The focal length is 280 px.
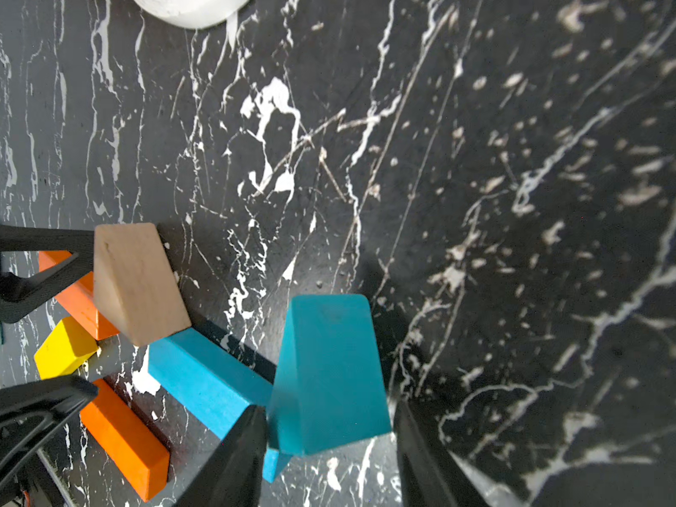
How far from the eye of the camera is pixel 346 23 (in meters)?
0.095

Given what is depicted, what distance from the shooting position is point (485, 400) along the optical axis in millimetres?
88

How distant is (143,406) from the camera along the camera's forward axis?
0.619 feet

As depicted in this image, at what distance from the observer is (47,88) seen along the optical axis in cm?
19.8

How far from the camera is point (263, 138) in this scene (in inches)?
4.55

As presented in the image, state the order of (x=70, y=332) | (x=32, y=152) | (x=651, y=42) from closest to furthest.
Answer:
(x=651, y=42) < (x=70, y=332) < (x=32, y=152)

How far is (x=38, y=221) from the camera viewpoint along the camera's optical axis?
0.774 feet

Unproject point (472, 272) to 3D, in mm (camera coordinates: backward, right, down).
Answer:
(-86, 40, 5)

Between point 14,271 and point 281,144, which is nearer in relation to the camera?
point 281,144

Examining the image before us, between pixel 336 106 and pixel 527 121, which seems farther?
pixel 336 106

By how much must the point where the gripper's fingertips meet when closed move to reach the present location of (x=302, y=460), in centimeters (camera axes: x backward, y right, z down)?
(-3.1, -1.4, 3.5)

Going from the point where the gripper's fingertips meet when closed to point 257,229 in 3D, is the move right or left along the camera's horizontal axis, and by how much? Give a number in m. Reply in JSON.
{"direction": "left", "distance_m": 0.033}

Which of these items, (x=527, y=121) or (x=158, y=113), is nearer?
(x=527, y=121)

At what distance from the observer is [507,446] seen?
8.7 centimetres

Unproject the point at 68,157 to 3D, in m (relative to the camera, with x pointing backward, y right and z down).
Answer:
(-0.196, -0.191, -0.063)

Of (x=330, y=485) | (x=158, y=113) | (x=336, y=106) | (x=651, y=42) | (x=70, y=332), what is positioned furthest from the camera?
(x=70, y=332)

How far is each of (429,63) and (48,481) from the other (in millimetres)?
505

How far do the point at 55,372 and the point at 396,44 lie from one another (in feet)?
1.043

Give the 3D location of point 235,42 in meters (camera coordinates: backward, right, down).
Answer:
(-0.116, -0.042, -0.081)

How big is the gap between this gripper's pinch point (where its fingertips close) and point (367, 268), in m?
0.049

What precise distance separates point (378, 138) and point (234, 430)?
0.308 ft

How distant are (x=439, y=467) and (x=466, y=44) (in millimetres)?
102

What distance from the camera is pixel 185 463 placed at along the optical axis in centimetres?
17.2

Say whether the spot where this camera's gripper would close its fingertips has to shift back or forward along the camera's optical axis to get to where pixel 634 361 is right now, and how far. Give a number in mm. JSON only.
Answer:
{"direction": "back", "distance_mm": 23}

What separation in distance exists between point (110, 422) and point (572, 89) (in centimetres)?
27.9

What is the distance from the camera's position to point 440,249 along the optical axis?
0.293 ft
